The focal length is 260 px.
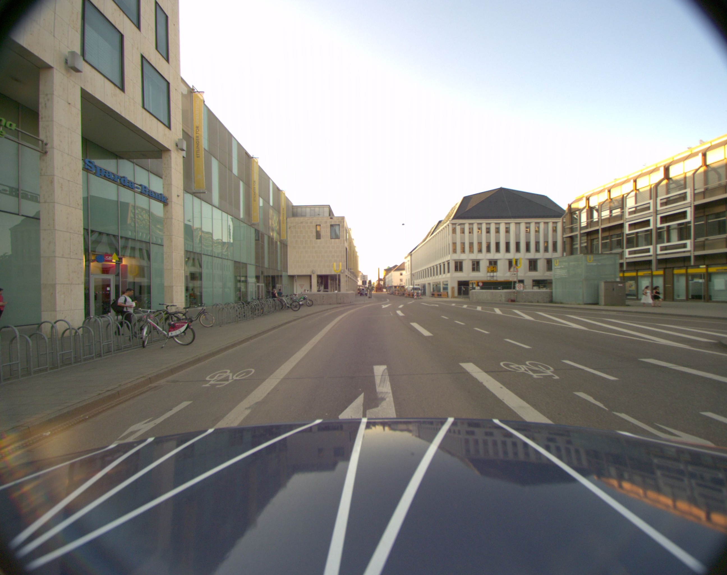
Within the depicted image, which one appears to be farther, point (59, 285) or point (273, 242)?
point (273, 242)

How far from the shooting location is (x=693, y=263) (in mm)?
20853

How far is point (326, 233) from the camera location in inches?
1715

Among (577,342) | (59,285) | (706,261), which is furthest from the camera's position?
(706,261)

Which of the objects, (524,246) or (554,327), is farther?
(524,246)

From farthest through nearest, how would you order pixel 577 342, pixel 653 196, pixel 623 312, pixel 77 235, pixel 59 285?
pixel 653 196
pixel 623 312
pixel 77 235
pixel 59 285
pixel 577 342

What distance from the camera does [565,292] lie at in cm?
2228

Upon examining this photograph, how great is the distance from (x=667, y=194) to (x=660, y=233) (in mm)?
4564

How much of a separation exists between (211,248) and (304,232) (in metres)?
22.2

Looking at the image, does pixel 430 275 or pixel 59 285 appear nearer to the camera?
pixel 59 285

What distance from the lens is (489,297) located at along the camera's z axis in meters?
27.4

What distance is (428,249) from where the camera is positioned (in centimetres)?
6011

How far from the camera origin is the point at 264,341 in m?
8.62

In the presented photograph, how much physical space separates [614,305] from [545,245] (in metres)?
28.2

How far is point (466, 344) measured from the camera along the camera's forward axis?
6920mm

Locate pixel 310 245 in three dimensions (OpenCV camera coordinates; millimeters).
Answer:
(-9274, -7681, 43621)

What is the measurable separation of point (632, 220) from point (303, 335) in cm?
3357

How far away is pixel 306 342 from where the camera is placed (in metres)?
8.14

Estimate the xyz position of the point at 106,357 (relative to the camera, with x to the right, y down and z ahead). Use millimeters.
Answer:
(-6760, 1750, 6674)

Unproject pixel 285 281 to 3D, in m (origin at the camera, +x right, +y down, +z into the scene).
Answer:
(-13.08, -1.45, 42.31)

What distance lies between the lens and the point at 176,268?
13958 mm

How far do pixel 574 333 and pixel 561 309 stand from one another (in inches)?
455

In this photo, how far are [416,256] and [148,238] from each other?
66702 mm
